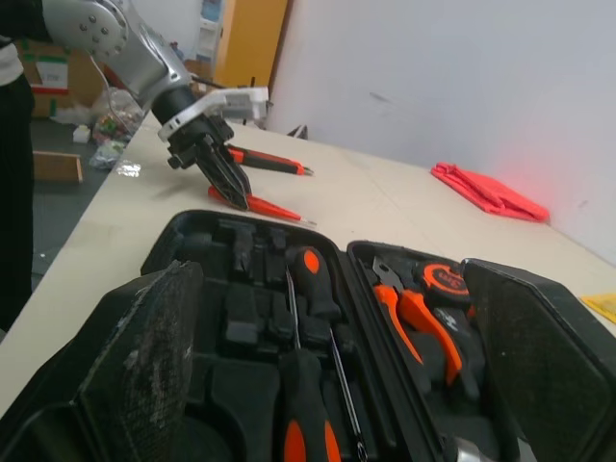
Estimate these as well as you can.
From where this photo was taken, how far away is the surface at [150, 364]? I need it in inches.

around 2.6 inches

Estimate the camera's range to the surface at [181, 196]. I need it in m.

around 0.410 meters

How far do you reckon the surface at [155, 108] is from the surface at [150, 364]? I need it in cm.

around 37.8 centimeters

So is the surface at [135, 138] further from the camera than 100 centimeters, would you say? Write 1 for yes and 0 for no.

0

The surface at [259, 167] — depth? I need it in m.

around 0.580 meters

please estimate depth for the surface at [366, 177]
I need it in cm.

around 71.3 centimeters

